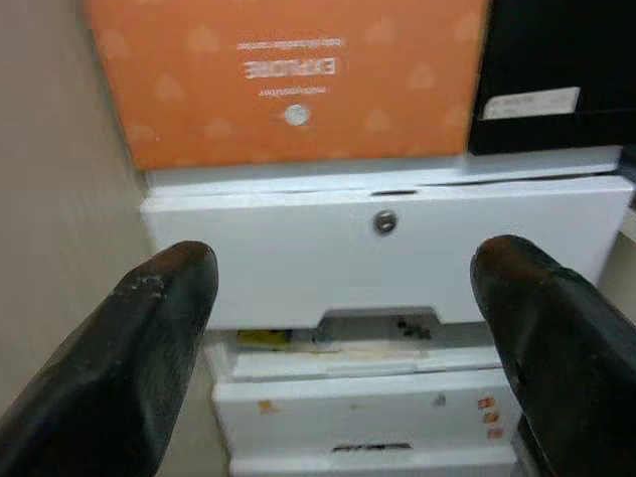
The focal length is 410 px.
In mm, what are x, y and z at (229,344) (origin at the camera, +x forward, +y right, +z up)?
(490, -106, -128)

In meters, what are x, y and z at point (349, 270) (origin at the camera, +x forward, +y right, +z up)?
(0.375, 0.029, -0.029)

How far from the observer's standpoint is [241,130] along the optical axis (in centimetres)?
31.6

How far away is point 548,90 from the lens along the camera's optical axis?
0.29 m

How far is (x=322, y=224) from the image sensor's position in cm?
34.6

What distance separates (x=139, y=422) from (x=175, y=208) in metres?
0.30

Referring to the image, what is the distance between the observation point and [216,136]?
1.046ft

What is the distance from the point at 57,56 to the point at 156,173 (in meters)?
0.11

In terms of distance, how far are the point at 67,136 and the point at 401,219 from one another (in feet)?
0.84

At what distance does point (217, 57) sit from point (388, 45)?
0.394 feet

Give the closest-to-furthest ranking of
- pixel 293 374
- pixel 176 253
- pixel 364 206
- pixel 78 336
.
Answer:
pixel 78 336 → pixel 176 253 → pixel 364 206 → pixel 293 374

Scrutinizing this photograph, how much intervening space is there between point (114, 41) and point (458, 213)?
28.9 centimetres

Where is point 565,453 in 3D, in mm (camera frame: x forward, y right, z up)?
(66, 40, -35)

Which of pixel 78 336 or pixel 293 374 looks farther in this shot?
pixel 293 374

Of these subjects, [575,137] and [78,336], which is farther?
[575,137]

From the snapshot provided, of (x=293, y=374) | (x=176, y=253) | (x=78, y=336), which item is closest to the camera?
(x=78, y=336)

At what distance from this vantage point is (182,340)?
76mm

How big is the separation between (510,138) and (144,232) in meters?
0.32

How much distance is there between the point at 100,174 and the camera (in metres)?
0.31

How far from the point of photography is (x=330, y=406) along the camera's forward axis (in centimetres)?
50.8

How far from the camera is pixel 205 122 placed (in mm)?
312

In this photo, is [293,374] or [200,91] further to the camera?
[293,374]

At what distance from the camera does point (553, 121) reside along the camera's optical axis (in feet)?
1.01
